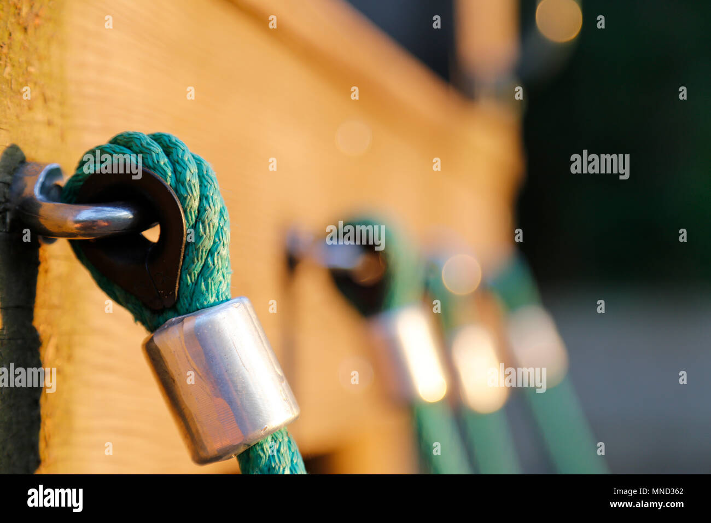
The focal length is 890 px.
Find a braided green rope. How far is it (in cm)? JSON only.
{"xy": [196, 260], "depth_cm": 26.6}
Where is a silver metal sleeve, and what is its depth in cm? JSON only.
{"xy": [220, 380], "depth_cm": 26.6}
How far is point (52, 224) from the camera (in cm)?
25.4
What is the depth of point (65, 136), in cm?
29.6
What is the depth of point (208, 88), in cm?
38.3
